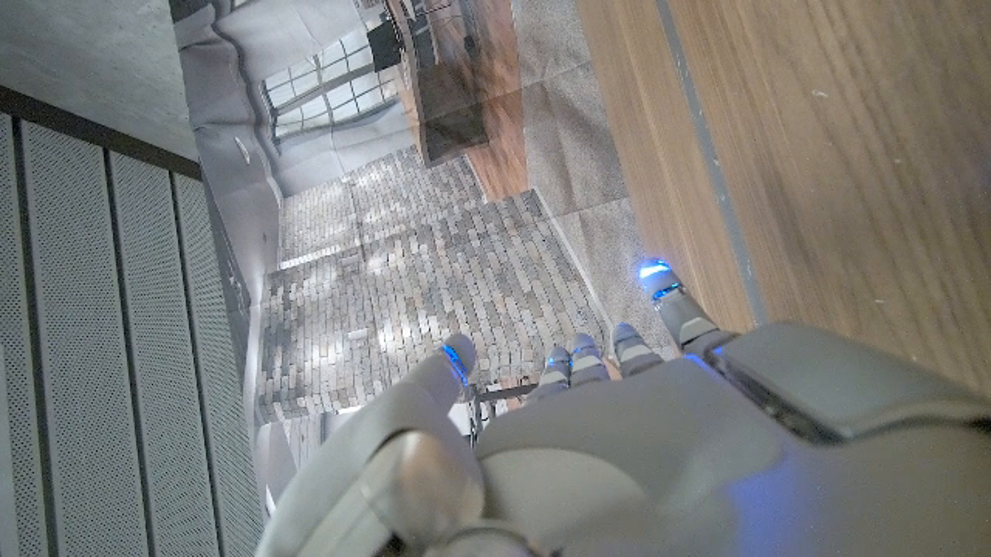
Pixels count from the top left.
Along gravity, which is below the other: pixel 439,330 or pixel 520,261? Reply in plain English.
The one that's lower is pixel 520,261.
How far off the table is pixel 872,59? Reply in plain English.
Relative to the table, the height of pixel 872,59 is 0.0 inches.
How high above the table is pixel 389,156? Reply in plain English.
Pixel 389,156 is 14.6 inches above the table.
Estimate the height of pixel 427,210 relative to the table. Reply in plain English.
Pixel 427,210 is 12.7 inches above the table.
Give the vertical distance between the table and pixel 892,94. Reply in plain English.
Measured up from the table, pixel 892,94 is at 0.0 inches.
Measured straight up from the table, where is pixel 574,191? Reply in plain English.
Pixel 574,191 is 2.8 inches above the table.
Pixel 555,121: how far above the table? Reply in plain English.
Measured up from the table, pixel 555,121 is at 2.9 inches.
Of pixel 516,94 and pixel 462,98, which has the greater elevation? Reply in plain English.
Of pixel 516,94 and pixel 462,98, pixel 462,98 is higher.
